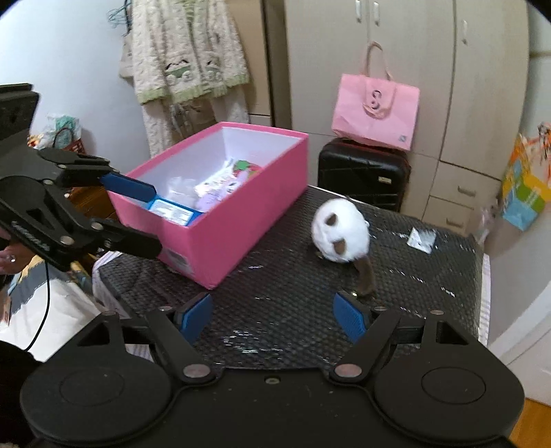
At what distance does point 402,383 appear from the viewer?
1.82 inches

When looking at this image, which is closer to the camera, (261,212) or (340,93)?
(261,212)

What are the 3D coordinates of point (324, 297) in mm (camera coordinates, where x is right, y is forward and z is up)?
(65, 304, -70)

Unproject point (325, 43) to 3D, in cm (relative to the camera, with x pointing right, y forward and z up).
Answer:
(21.9, 80.1, 79.4)

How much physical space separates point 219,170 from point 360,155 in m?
0.585

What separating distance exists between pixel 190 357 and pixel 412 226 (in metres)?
0.402

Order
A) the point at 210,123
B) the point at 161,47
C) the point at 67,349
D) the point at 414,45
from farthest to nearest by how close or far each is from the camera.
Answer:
the point at 210,123 → the point at 161,47 → the point at 414,45 → the point at 67,349

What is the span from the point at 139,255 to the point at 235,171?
13.76 inches

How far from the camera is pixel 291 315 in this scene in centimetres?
28.9

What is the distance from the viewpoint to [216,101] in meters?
1.181

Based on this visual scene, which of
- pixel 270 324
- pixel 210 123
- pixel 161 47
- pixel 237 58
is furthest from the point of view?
pixel 210 123

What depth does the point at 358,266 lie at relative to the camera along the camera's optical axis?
1.052 feet

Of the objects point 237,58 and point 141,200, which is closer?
point 141,200

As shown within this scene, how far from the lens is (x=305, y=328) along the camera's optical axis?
0.274 m

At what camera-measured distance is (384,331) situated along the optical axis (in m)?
0.076

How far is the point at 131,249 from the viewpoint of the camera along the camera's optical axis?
14.8 cm

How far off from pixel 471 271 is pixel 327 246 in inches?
9.13

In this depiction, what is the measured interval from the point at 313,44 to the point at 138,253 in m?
1.086

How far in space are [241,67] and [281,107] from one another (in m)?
0.308

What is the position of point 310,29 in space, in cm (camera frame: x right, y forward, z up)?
(15.7, 78.0, 86.0)

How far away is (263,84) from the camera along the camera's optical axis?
1152mm

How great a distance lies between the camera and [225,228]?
30.1 cm

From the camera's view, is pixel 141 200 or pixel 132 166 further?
pixel 132 166
